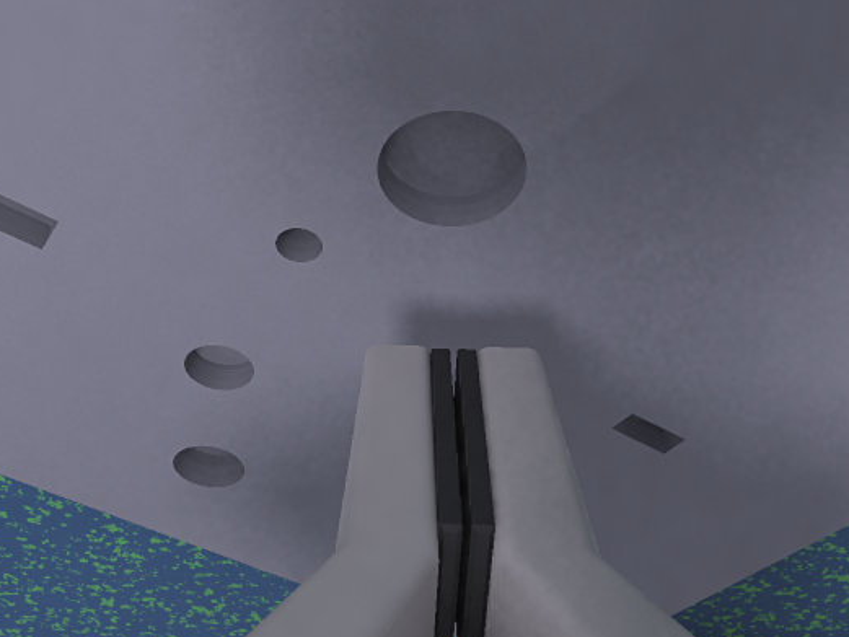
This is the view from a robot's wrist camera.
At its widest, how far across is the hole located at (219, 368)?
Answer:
10 millimetres
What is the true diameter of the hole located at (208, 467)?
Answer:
12 millimetres
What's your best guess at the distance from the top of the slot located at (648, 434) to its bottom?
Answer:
4 millimetres
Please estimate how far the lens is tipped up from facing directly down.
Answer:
48 deg
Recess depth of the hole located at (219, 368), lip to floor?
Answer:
5 millimetres
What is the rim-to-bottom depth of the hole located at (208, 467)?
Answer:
6 millimetres
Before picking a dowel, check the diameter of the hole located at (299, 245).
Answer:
6 millimetres
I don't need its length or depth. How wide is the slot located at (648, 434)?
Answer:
5 millimetres
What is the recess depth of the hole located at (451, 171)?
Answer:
6 millimetres
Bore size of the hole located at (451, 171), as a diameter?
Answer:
18 millimetres
